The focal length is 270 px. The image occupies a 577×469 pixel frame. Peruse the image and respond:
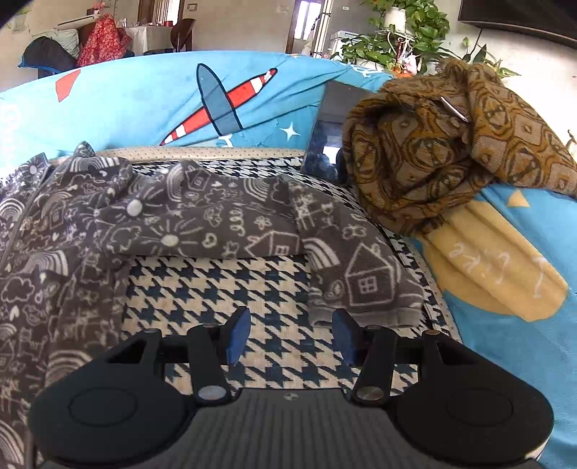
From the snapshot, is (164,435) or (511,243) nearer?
(164,435)

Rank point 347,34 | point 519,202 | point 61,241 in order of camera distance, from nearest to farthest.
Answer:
point 519,202, point 61,241, point 347,34

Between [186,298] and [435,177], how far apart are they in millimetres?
228

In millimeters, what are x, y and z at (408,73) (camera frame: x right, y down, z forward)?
(586, -877, 1028)

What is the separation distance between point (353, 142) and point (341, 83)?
0.21 metres

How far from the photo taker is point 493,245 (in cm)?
17.2

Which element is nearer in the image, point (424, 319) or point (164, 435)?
point (164, 435)

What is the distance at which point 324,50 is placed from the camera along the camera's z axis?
1625 millimetres

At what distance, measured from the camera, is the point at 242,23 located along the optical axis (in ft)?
9.33

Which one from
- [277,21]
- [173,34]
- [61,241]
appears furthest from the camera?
[277,21]

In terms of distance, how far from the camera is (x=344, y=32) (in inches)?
44.73

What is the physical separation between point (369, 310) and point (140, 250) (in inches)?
7.55

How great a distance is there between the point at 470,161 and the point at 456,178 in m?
0.02

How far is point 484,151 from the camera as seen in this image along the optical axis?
137mm

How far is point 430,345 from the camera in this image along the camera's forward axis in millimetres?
75

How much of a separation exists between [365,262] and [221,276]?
0.12m

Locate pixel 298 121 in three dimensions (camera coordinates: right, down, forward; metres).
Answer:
(0.013, -0.203, 0.389)

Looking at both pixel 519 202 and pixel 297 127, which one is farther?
pixel 297 127

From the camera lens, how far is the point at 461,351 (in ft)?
0.23

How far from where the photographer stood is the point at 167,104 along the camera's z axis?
0.34m

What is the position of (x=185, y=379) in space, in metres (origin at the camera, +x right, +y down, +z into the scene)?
(-0.070, 0.086, 0.155)

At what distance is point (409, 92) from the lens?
0.557 ft

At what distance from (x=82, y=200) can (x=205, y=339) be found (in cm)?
26.8
